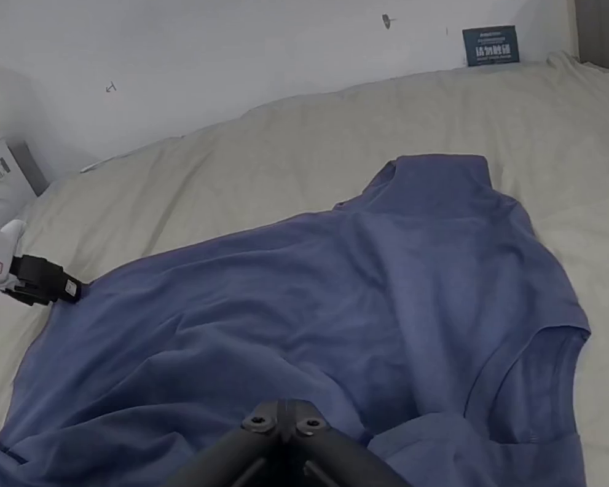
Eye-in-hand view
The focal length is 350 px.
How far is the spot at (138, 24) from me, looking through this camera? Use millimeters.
about 938 mm
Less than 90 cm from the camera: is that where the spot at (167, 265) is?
yes
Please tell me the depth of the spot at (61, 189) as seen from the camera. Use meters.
about 1.063 m
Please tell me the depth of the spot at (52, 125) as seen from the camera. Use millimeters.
about 1199 mm
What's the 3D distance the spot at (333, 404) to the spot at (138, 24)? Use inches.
about 49.2 in
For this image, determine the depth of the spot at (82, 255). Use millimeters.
about 537 mm
